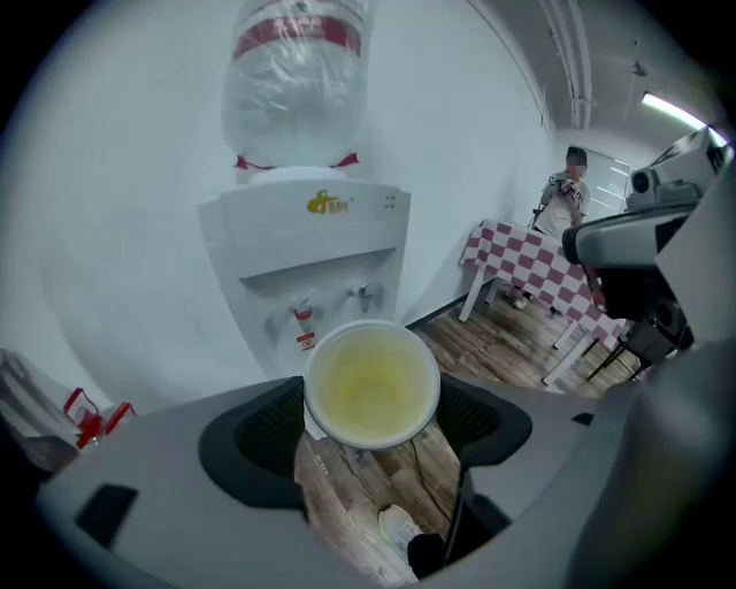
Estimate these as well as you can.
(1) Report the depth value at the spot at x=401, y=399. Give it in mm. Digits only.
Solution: 92
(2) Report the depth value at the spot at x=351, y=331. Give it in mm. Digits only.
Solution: 103
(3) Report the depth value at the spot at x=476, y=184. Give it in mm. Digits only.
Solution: 735
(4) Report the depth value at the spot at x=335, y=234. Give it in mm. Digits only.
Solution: 211
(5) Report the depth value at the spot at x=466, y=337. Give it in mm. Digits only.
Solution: 1034
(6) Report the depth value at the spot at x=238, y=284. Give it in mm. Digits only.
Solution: 172
